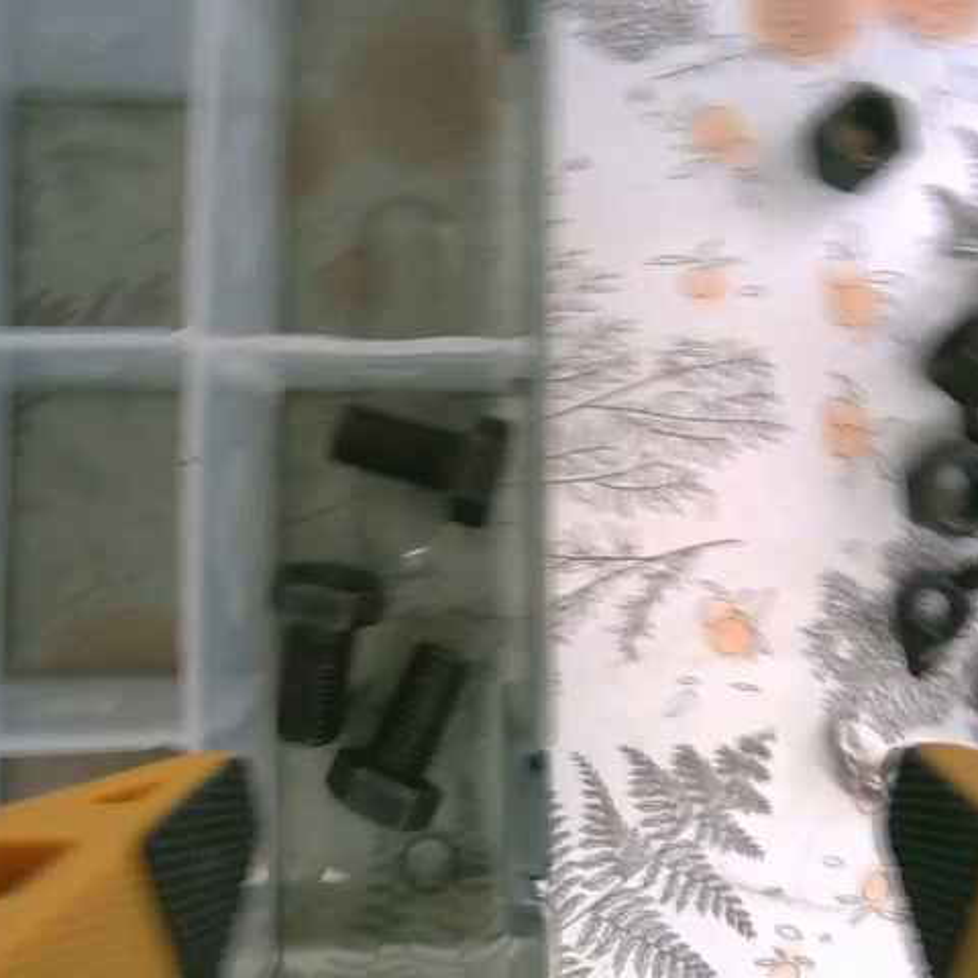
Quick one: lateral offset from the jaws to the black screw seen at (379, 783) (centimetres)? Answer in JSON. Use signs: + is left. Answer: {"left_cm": 4.1}
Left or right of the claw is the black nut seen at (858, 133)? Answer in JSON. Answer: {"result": "right"}
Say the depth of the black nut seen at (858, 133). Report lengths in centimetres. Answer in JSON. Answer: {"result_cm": 21.1}
